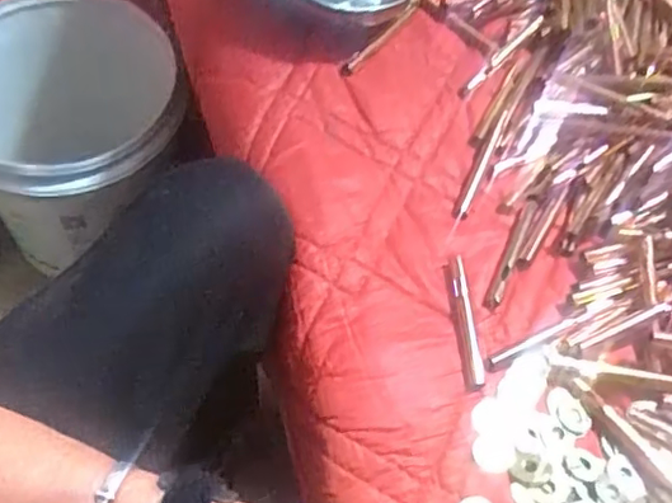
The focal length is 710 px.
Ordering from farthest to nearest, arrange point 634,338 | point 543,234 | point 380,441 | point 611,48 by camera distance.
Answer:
1. point 611,48
2. point 543,234
3. point 634,338
4. point 380,441

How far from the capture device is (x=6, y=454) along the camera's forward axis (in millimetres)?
298

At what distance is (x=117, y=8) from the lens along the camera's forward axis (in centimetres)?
87.2

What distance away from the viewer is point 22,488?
292 mm

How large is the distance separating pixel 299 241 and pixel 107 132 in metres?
0.566

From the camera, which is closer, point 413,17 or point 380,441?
point 380,441

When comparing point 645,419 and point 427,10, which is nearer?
point 645,419

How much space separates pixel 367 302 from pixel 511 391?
103 mm

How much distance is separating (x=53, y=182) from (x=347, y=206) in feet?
1.265

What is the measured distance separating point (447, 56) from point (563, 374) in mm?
273

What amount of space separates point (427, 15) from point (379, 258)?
234 millimetres

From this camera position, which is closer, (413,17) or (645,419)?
(645,419)

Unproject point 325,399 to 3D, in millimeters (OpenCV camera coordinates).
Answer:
(-7, 90, 427)

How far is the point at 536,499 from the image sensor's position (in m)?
0.402

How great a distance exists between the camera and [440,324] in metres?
0.460

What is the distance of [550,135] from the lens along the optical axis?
543 millimetres

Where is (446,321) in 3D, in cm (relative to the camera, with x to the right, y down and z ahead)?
(7.0, 4.6, 46.2)

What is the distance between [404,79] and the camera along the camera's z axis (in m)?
0.569

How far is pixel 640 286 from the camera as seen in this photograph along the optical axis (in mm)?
481

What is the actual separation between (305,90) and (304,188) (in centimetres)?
9.4

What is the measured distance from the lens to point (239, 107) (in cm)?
55.9

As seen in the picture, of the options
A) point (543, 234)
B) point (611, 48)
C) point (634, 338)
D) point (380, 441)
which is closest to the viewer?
point (380, 441)

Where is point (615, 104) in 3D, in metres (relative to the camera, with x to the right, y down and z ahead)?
(0.200, -0.104, 0.545)
